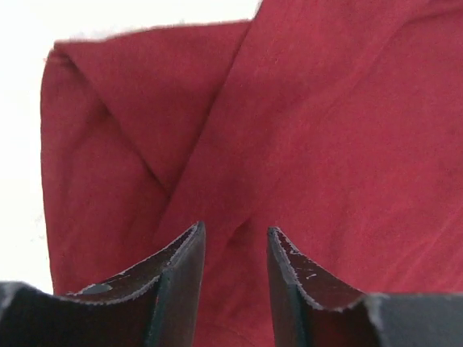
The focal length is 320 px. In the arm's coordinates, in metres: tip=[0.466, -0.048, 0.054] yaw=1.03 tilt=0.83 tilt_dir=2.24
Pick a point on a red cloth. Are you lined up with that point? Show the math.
Red cloth: at (343, 124)
Spot straight below the gripper: (220, 221)
Gap right in the picture: about 0.084 m
Gap up in the picture: about 0.058 m
Picture right, in the arm's axes = (cos(yaw), sin(yaw)) = (cos(1.03), sin(1.03)) = (0.515, 0.857)
Picture up, in the arm's axes = (-sin(yaw), cos(yaw)) = (-0.857, 0.515)
Move = gap right * picture right + gap up * picture up = 0.084 * (0.515, 0.857) + 0.058 * (-0.857, 0.515) = (-0.006, 0.102) m
Target = tip + move = (0.466, -0.048) + (-0.006, 0.102) = (0.460, 0.054) m
Length of the move = sqrt((-0.006)^2 + 0.102^2) = 0.102 m
Lined up (within 0.02 m)? 0.102 >= 0.02, so no
